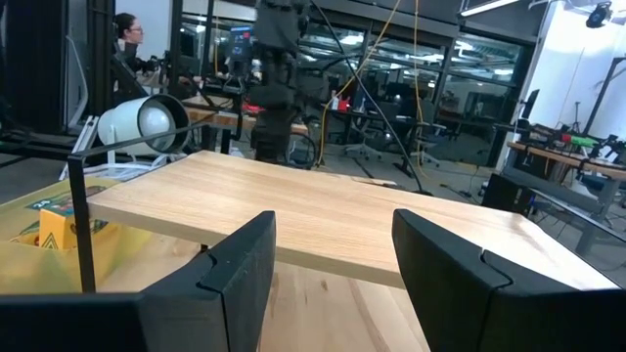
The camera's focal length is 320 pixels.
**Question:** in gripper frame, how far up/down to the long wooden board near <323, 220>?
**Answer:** Move the gripper 7.6 cm down.

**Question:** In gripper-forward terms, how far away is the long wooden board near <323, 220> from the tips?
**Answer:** Around 14.5 cm forward.

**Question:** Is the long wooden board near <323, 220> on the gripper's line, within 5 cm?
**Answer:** No.

